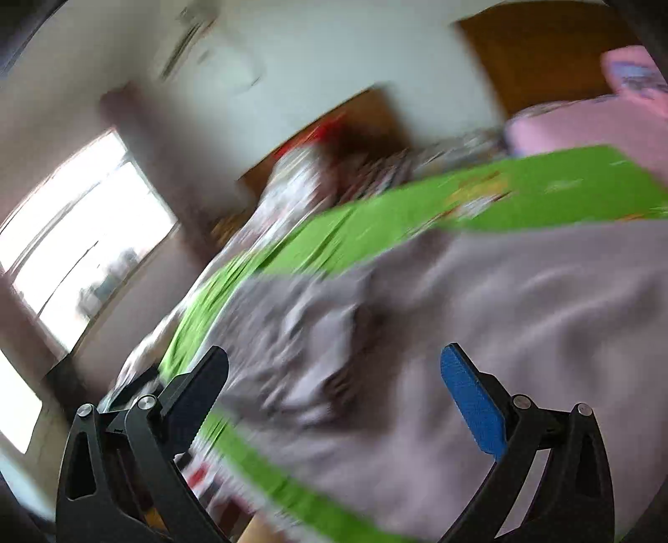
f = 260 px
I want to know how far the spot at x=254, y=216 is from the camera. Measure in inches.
67.4

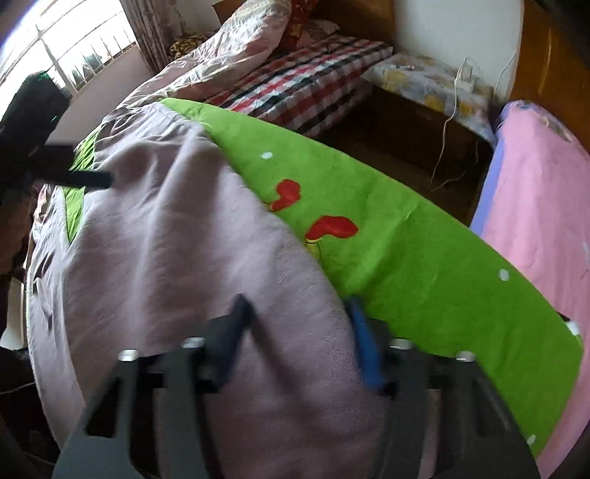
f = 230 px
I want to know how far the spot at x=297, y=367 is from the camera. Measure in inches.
3.7

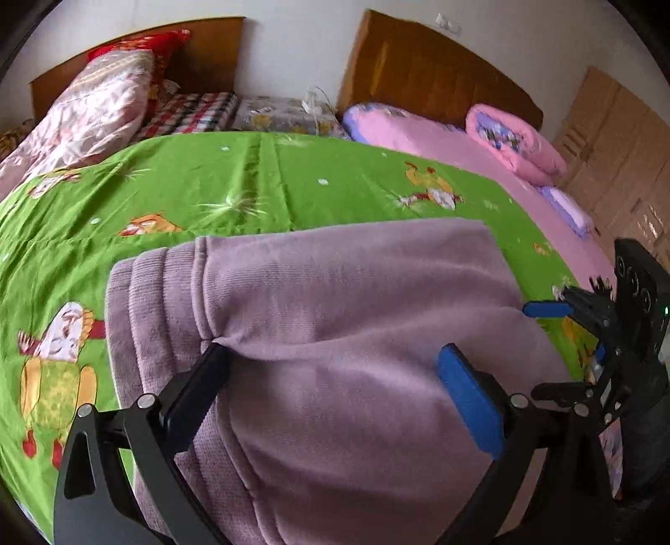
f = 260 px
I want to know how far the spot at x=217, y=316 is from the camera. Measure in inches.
4.1

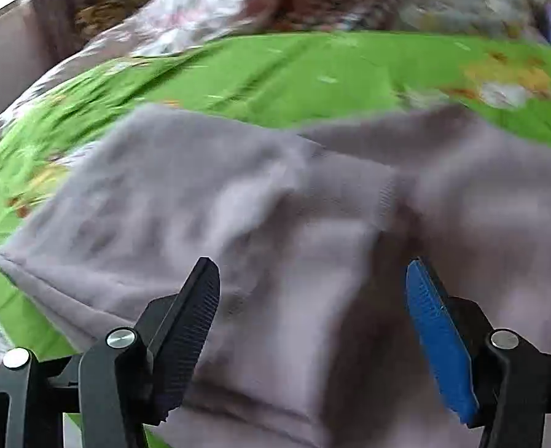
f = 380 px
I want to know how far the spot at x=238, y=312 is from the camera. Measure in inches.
7.2

